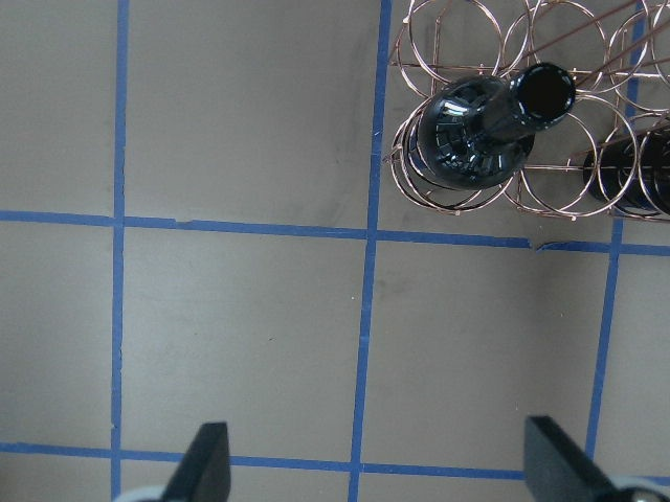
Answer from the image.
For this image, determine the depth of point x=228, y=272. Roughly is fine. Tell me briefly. Estimated at 19 inches.
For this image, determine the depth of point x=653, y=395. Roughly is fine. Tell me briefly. Estimated at 19 inches.
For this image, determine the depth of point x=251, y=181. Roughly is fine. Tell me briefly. Estimated at 18 inches.
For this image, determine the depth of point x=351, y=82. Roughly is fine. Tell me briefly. Estimated at 18 inches.
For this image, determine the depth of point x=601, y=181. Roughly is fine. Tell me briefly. Estimated at 16 inches.
